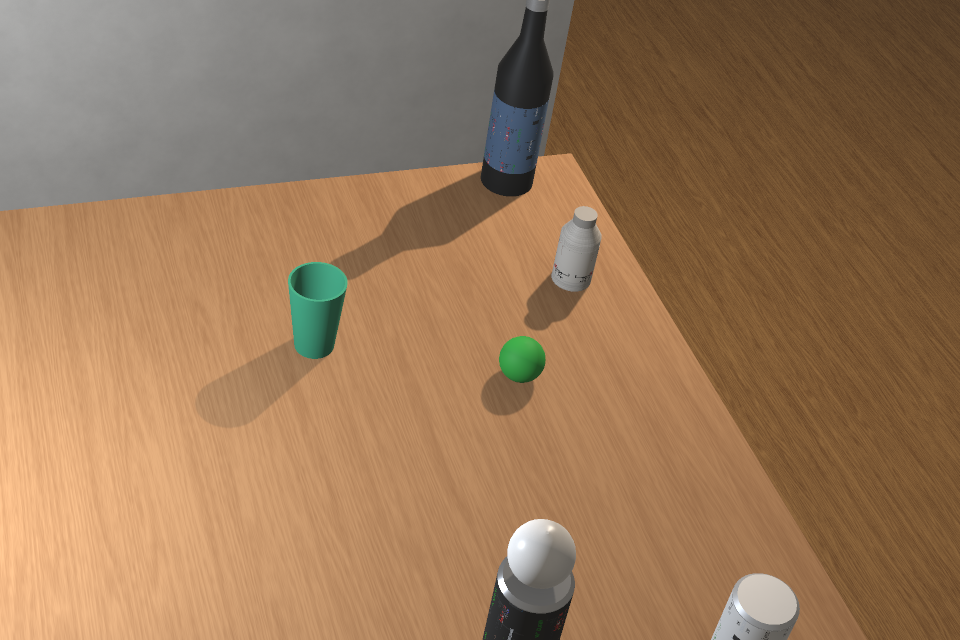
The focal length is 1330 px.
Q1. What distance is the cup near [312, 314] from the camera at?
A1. Relative to the camera, the cup near [312, 314] sits at a depth of 1.55 m.

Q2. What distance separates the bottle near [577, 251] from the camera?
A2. The range from the camera to the bottle near [577, 251] is 1.71 m.

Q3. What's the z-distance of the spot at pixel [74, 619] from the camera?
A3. From the viewpoint of this photo, the spot at pixel [74, 619] is 1.31 m away.

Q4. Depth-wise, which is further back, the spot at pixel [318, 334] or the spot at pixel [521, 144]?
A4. For the spot at pixel [318, 334] versus the spot at pixel [521, 144], the deeper object is the spot at pixel [521, 144].

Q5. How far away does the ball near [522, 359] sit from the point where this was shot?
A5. The depth of the ball near [522, 359] is 1.58 m.

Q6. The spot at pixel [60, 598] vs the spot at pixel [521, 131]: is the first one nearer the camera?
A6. yes

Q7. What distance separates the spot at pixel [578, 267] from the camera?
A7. The spot at pixel [578, 267] appears at a camera distance of 1.73 m.

